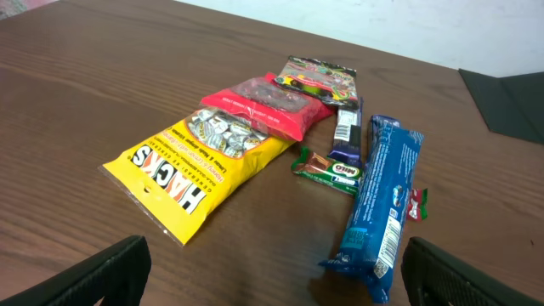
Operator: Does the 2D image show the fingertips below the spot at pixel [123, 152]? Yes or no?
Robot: yes
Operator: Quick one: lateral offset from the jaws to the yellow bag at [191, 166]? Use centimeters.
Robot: 7.5 cm left
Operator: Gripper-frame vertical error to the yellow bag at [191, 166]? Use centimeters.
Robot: 4.9 cm down
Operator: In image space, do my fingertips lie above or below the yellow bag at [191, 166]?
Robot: below
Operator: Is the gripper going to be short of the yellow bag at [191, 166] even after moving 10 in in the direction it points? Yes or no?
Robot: no
